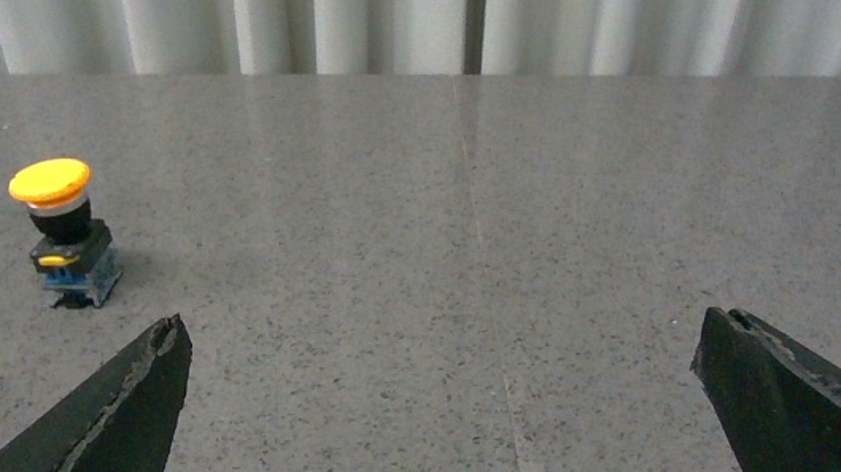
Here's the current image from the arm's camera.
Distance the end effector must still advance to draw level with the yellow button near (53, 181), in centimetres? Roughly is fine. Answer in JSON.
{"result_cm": 20}
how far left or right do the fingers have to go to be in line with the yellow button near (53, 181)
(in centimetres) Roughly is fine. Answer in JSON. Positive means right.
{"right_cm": -17}
